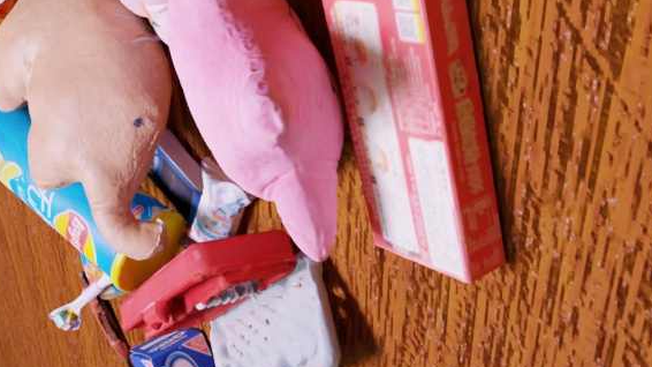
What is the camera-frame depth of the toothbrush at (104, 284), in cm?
86.0
